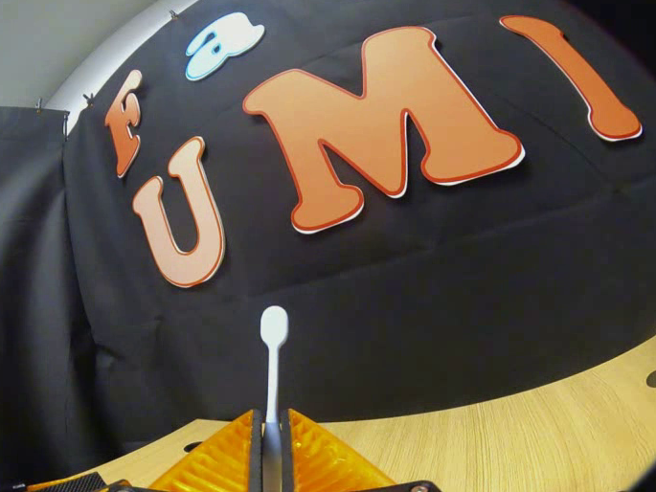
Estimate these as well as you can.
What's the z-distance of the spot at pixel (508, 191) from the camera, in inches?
14.0
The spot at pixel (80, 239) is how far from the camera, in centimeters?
72.0
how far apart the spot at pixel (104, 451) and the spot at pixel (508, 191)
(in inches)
45.3
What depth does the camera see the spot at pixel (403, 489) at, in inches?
2.2
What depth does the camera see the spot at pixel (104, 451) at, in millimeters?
502
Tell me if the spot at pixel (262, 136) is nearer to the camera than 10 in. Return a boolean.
false
